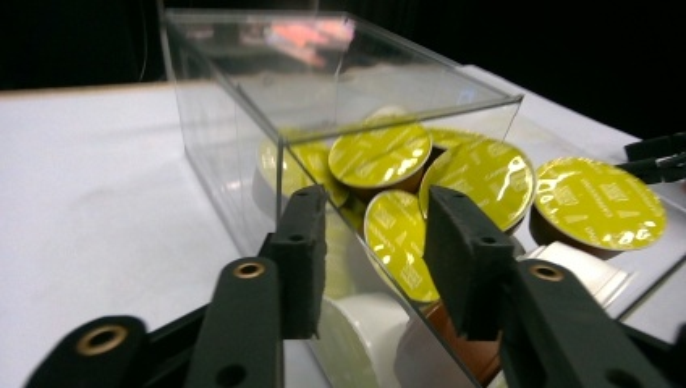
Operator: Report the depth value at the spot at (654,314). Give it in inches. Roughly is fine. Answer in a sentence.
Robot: From the viewpoint of this photo, the spot at (654,314) is 13in away.
